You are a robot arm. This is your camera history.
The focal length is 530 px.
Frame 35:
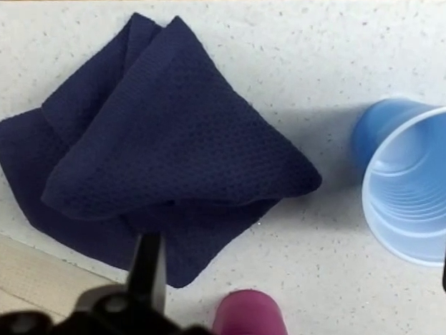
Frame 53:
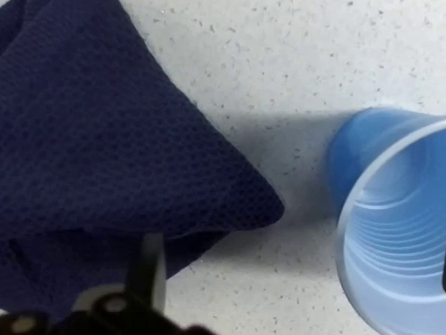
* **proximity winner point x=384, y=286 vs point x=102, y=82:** point x=384, y=286
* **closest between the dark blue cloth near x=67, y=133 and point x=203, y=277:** dark blue cloth near x=67, y=133
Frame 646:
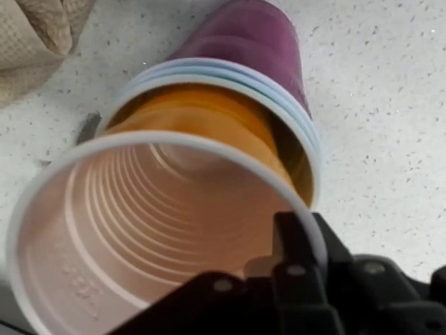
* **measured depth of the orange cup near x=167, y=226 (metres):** 0.214
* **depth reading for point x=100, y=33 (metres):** 0.326
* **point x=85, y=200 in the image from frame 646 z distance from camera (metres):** 0.190
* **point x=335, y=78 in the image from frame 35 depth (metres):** 0.395
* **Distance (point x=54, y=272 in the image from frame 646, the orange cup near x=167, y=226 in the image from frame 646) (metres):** 0.055
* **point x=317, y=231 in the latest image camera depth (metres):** 0.147
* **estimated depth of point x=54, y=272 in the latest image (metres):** 0.172
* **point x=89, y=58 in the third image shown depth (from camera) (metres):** 0.336
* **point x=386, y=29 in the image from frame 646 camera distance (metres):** 0.299
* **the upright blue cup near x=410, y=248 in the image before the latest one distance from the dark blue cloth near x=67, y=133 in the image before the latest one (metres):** 0.175
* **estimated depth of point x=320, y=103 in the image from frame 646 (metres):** 0.329
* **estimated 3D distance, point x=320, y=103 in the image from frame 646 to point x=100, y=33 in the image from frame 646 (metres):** 0.142
